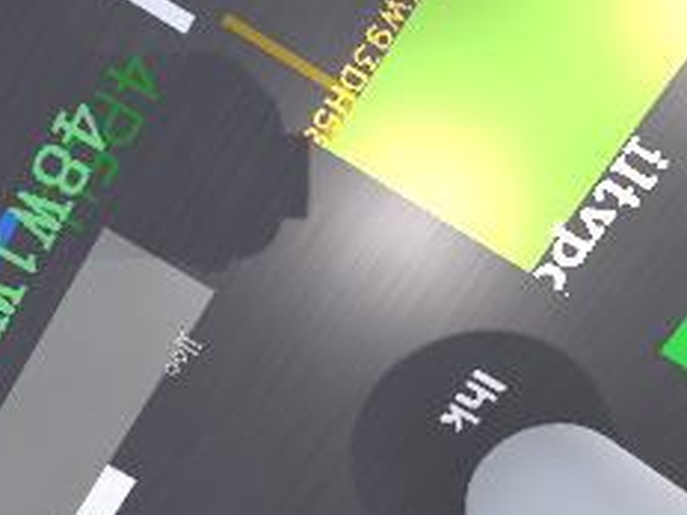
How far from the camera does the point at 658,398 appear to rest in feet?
0.922

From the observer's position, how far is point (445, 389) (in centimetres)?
27.2

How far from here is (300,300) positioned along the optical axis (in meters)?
0.261

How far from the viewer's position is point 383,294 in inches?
10.40
